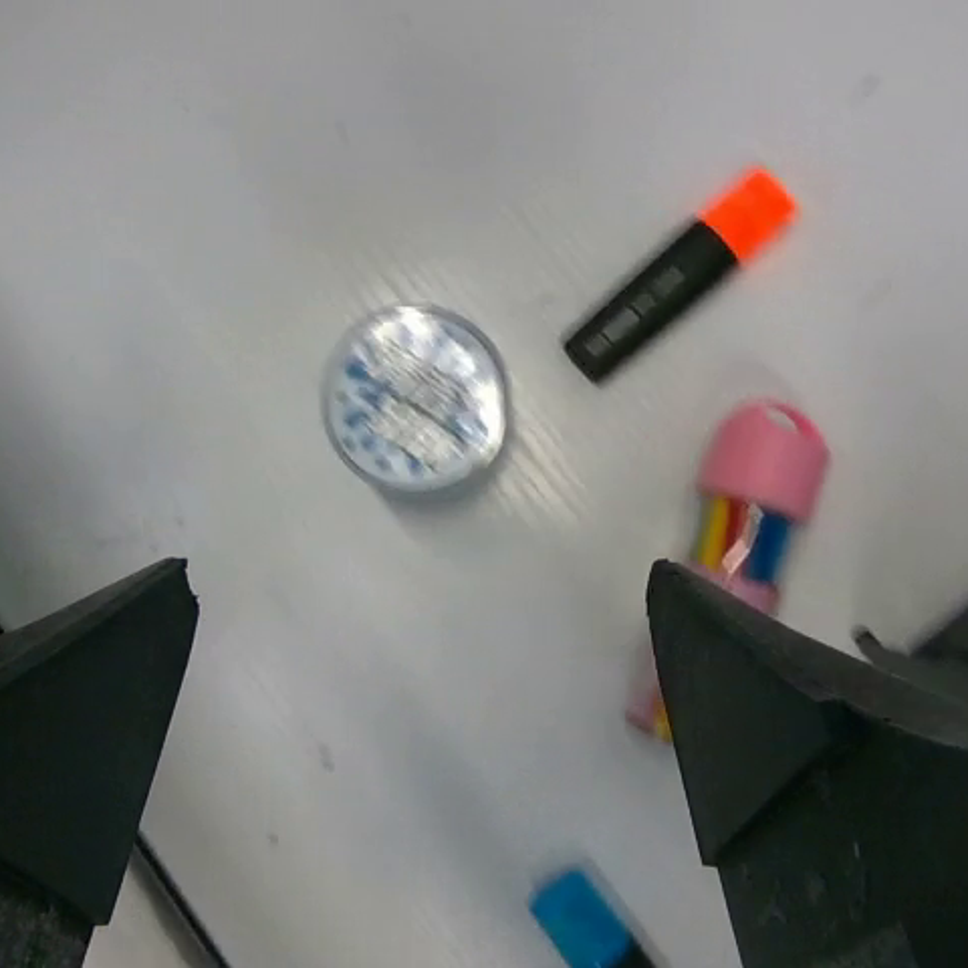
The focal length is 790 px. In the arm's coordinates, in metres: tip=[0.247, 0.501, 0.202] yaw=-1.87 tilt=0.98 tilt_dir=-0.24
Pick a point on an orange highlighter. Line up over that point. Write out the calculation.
Orange highlighter: at (751, 212)
Spot straight below the gripper: (476, 570)
Gap right in the image ≈ 0.110 m
Gap up in the image ≈ 0.141 m
Image right, in the arm's axes = (cos(yaw), sin(yaw)) = (cos(-1.87), sin(-1.87)) = (-0.295, -0.956)
Image up, in the arm's axes = (-sin(yaw), cos(yaw)) = (0.956, -0.295)
Move = gap right × image right + gap up × image up = 0.110 × (-0.295, -0.956) + 0.141 × (0.956, -0.295) = (0.102, -0.147) m
Goal = tip + move = (0.247, 0.501) + (0.102, -0.147) = (0.349, 0.354) m
Distance to move = √(0.102² + (-0.147)²) = 0.179 m
Lined up before moving (within 0.02 m)? 0.179 ≥ 0.02, so no
